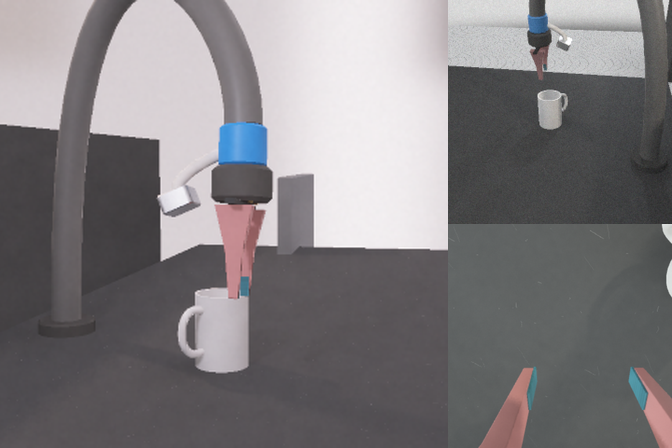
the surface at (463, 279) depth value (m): 0.223
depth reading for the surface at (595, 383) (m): 0.249
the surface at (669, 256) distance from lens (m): 0.180
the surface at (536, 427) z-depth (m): 0.298
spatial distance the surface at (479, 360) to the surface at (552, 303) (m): 0.130
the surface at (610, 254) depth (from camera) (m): 0.188
